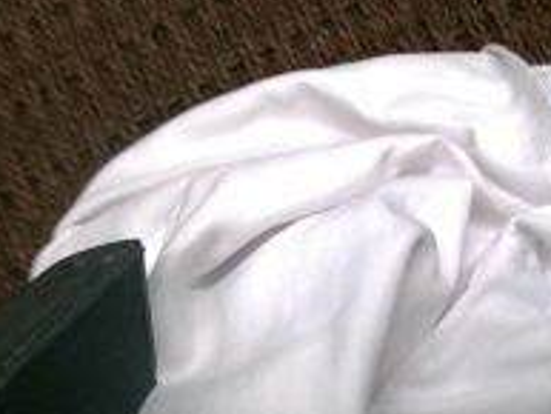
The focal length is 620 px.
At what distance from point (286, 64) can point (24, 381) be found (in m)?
0.156

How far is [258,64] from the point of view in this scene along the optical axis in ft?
0.684

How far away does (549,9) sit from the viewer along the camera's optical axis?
0.196m

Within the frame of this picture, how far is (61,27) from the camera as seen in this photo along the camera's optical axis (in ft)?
0.741

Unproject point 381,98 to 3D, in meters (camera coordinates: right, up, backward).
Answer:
(0.031, 0.031, -0.178)

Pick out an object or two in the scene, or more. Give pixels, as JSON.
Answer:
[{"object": "crumpled white garment", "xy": [401, 344]}]

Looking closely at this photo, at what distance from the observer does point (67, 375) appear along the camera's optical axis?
0.075m

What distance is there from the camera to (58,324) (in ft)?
0.248

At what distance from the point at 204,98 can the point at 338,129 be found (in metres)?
0.051

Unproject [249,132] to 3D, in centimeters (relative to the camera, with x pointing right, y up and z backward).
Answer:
(-0.7, 2.1, -18.3)

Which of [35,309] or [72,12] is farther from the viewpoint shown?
[72,12]

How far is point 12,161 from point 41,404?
161mm

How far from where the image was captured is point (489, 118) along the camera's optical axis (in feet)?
0.569

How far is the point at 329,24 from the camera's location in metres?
0.209

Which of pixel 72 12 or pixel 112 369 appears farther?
pixel 72 12

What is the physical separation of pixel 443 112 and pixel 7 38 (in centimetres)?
15.3

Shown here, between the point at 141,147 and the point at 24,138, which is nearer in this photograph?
the point at 141,147

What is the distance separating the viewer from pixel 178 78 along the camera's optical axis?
0.696 ft
